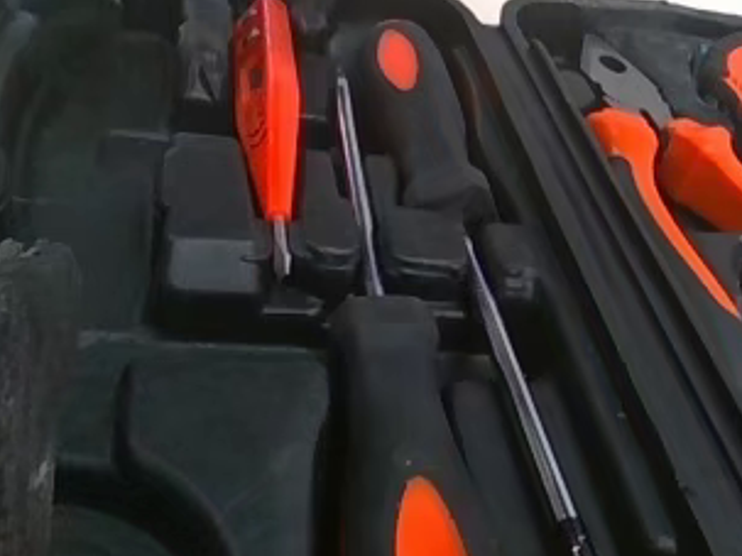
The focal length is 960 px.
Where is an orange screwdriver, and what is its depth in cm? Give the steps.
Pixel: (265, 96)
Opposite edges: (236, 134), (302, 134)
Size in pixels = 302 - 236 = 66 px
True size ≈ 1.6 cm
Distance from the camera = focal length * true size / size in pixels = 960 * 1.6 / 66 = 23.3 cm
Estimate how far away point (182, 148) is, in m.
0.220
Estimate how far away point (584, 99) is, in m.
0.274
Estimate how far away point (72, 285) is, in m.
0.098
